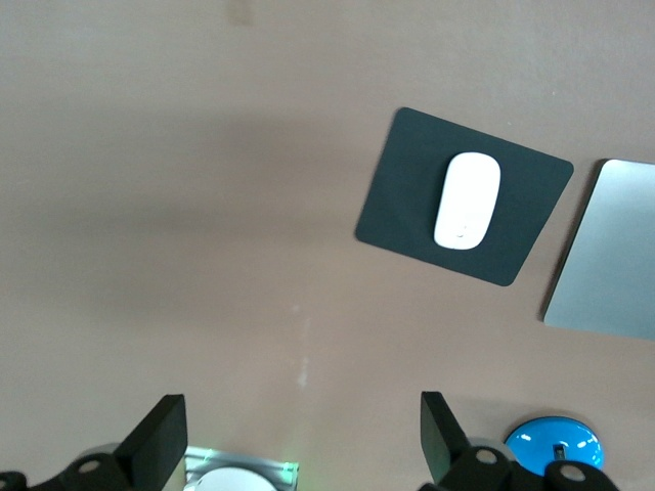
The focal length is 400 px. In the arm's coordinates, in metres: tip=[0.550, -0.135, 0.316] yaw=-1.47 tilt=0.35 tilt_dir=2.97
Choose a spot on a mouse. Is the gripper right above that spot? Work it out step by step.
Mouse: pixel (472, 184)
Going straight down, the gripper lands at: (347, 188)
Gap right in the picture: about 0.134 m
Gap up in the picture: about 0.012 m
Picture right, in the arm's axes = (cos(yaw), sin(yaw)) = (cos(-1.47), sin(-1.47)) = (0.101, -0.995)
Picture up, in the arm's axes = (-sin(yaw), cos(yaw)) = (0.995, 0.101)
Move = gap right * picture right + gap up * picture up = 0.134 * (0.101, -0.995) + 0.012 * (0.995, 0.101) = (0.025, -0.132) m
Target = tip + move = (0.550, -0.135) + (0.025, -0.132) = (0.575, -0.267) m
Distance to move = sqrt(0.025^2 + (-0.132)^2) = 0.134 m
Lined up (within 0.02 m)? 0.134 >= 0.02, so no
